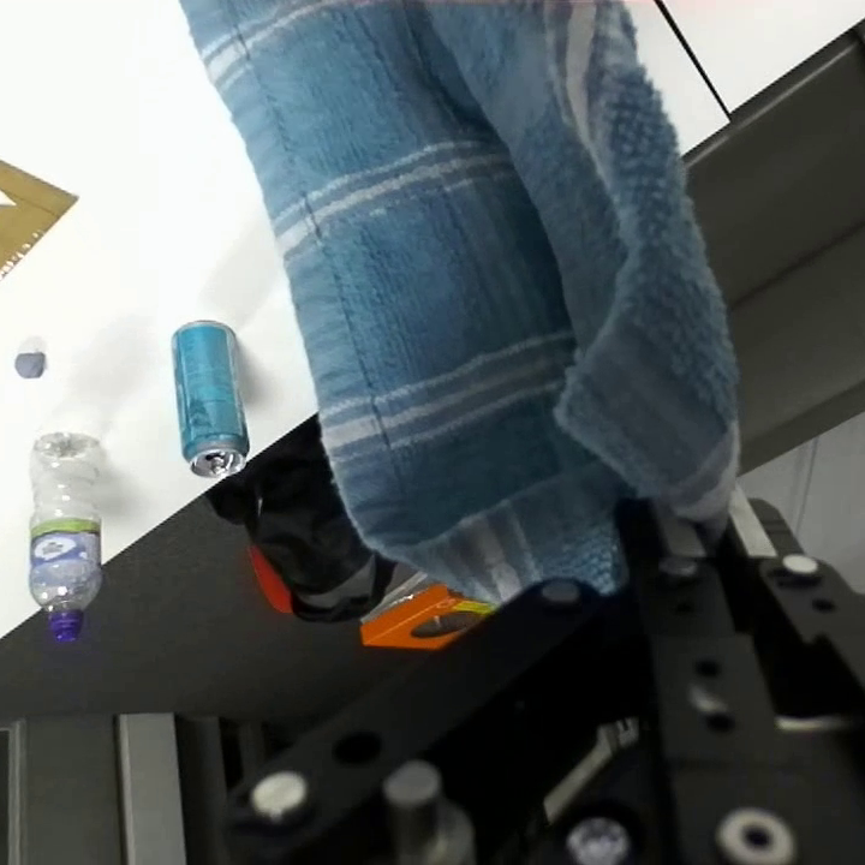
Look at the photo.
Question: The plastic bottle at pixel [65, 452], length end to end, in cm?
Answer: 25.2 centimetres

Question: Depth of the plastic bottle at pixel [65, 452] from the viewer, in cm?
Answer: 99.5 centimetres

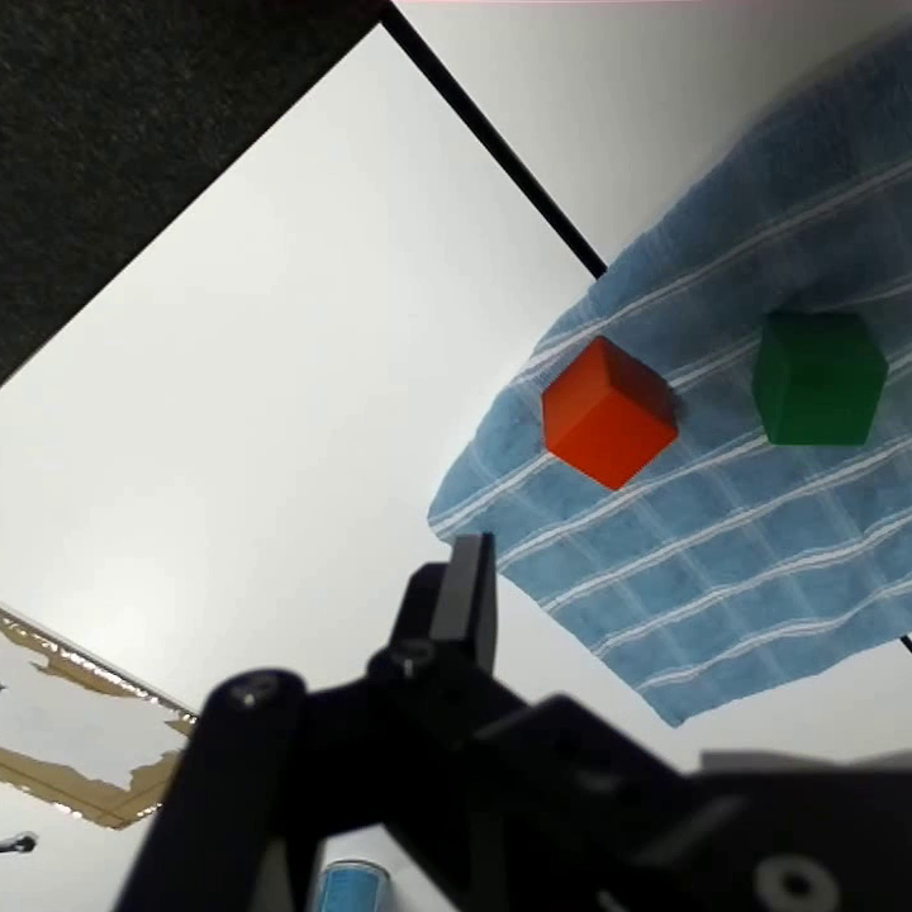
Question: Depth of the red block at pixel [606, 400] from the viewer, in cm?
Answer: 42.5 centimetres

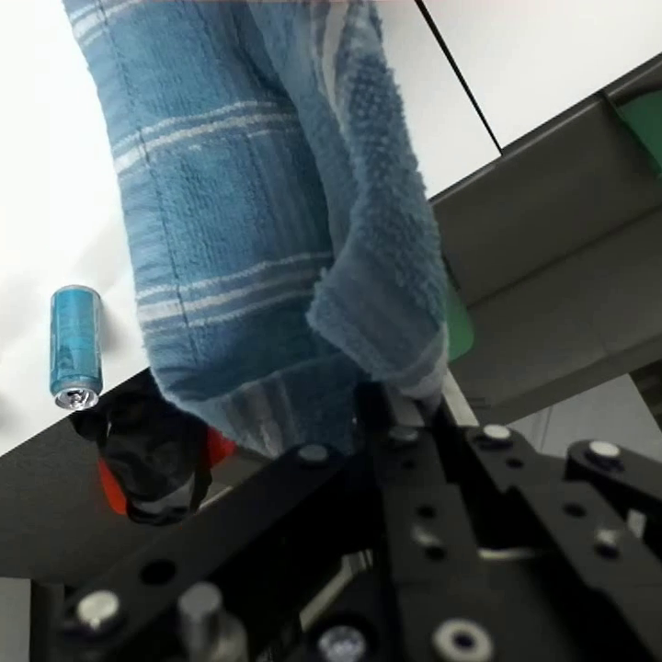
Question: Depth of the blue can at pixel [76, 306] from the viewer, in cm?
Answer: 85.3 centimetres

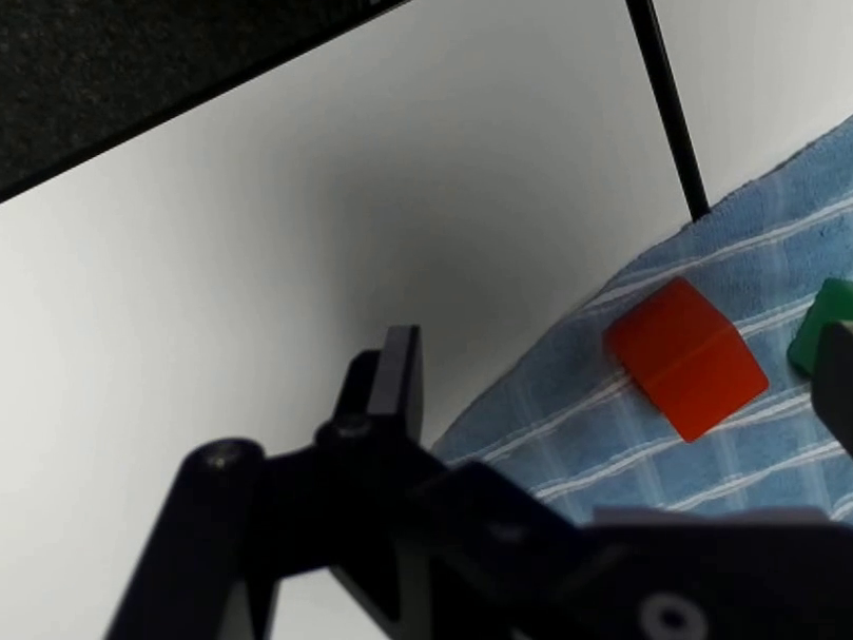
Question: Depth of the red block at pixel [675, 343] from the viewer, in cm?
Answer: 33.9 centimetres

